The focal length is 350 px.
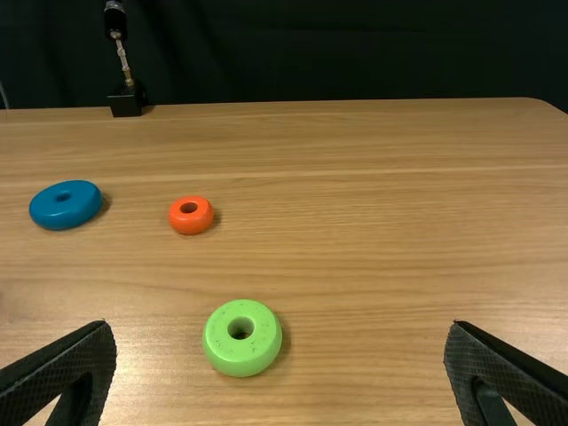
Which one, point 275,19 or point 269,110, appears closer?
point 269,110

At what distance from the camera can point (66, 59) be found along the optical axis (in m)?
0.644

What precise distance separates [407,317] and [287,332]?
0.090m

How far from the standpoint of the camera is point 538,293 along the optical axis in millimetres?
270

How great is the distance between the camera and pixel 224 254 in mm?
311

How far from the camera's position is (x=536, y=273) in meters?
0.286

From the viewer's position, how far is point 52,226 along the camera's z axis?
0.333 m

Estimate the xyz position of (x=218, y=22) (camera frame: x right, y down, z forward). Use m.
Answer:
(-0.109, -0.349, 0.621)

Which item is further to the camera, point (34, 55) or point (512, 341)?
point (34, 55)

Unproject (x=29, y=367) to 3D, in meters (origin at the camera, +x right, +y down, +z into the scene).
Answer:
(-0.049, 0.030, 0.066)

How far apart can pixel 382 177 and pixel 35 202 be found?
14.74 inches

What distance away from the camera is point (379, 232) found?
330 millimetres

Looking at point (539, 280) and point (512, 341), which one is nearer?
point (512, 341)

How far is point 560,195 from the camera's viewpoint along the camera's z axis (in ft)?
1.215

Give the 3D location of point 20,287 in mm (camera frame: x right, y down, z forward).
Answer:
(-215, 61, 284)

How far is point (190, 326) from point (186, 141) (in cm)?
30.2

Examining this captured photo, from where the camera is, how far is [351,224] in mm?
339

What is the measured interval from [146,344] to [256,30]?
22.76 inches

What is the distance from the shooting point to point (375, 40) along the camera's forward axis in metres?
0.625

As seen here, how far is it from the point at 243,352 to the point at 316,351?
0.174ft

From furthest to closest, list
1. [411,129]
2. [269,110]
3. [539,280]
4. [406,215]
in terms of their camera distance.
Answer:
[269,110] → [411,129] → [406,215] → [539,280]

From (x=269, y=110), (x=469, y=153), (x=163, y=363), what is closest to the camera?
(x=163, y=363)

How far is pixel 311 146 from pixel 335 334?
0.279 meters
